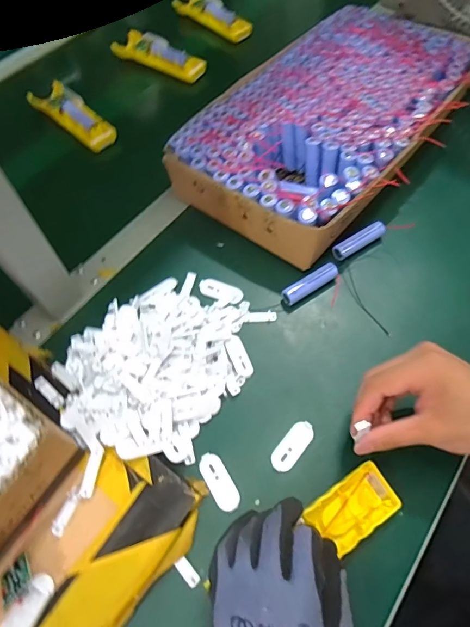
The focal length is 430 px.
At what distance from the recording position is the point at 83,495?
13.93 inches

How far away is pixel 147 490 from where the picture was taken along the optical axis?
35.8 centimetres

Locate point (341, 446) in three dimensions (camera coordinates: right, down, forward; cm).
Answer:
(9.7, 12.2, 39.0)

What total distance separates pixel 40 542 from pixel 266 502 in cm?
18.4

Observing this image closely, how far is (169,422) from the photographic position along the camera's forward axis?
382mm

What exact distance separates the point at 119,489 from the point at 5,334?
0.212 m

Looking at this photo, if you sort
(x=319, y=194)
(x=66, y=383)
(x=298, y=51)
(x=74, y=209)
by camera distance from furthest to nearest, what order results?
1. (x=74, y=209)
2. (x=298, y=51)
3. (x=319, y=194)
4. (x=66, y=383)

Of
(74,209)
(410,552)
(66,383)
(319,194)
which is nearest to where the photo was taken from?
(410,552)

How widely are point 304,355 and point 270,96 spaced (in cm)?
33.6

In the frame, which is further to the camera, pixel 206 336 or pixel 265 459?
pixel 206 336

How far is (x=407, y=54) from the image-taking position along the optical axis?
22.30 inches

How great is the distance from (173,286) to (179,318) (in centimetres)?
5.1

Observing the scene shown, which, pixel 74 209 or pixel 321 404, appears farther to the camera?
pixel 74 209

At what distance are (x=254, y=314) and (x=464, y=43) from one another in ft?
1.568

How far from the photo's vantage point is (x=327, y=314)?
0.460 meters

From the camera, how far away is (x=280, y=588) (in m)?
0.268

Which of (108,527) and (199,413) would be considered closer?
(108,527)

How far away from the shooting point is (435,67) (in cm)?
55.5

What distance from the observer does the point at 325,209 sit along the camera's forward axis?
439mm

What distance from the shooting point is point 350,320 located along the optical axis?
0.454m

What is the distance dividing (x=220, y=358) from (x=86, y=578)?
0.209 meters

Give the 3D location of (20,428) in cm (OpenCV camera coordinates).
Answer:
(-16.2, 8.7, 32.3)

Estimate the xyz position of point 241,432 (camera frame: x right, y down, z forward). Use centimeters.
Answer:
(0.6, 11.0, 39.4)
